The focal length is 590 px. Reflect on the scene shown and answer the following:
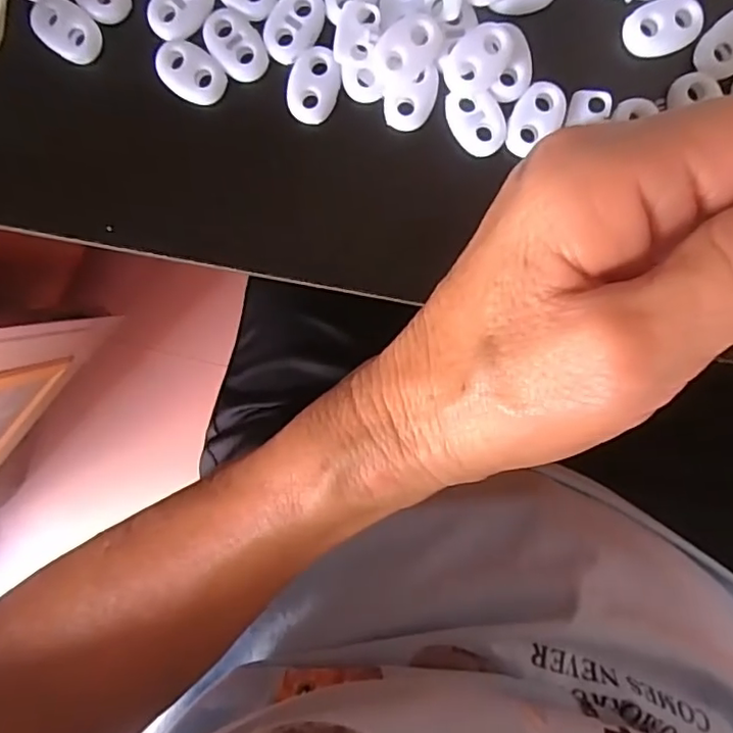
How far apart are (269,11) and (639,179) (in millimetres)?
128

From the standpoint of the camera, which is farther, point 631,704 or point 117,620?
point 631,704

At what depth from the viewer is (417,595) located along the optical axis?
0.832ft

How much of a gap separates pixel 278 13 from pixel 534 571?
226 mm

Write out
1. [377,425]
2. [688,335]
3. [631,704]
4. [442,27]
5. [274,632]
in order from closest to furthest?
[688,335]
[377,425]
[442,27]
[631,704]
[274,632]

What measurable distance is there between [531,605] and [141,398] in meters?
0.986

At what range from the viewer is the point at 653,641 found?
23.9 centimetres

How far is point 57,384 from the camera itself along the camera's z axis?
796 millimetres

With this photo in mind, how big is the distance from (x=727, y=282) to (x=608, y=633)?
0.172 m

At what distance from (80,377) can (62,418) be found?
0.096 m

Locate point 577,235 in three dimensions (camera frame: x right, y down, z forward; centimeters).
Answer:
(4.2, -2.6, 11.7)

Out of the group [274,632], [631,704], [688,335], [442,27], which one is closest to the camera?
[688,335]

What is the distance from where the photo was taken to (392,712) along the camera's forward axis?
0.190 metres

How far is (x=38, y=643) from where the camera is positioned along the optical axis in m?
0.186

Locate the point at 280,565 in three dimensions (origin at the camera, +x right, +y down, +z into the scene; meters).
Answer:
(-0.025, 0.058, 0.175)

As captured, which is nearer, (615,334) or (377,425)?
(615,334)

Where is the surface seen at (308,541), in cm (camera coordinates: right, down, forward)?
(-1.7, 5.0, 17.2)

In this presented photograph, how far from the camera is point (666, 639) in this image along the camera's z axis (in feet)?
0.799

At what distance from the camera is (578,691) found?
9.19 inches

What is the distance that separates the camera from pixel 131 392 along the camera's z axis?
1066 millimetres

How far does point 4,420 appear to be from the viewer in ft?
2.525

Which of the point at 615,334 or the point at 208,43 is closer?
the point at 615,334

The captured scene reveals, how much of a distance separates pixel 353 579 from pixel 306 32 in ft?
0.708
